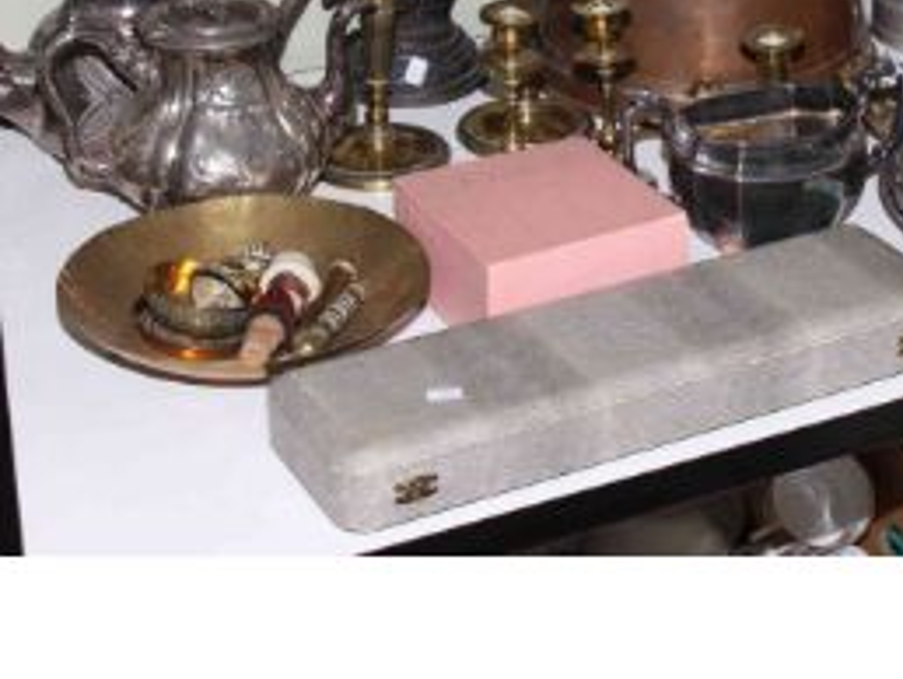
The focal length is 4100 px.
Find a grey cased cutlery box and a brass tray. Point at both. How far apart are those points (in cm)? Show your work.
Grey cased cutlery box: at (603, 376), depth ≈ 242.6 cm
Brass tray: at (218, 236), depth ≈ 259.9 cm
Offset across the image ≈ 26.4 cm
Depth offset = 259.9 − 242.6 = 17.3 cm
Straight-line distance = √(offset across the image² + depth offset²) = √(26.4² + 17.3²) = 31.6 cm
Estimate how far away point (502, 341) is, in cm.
246.1
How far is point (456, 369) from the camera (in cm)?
242.6
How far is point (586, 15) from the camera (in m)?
2.730
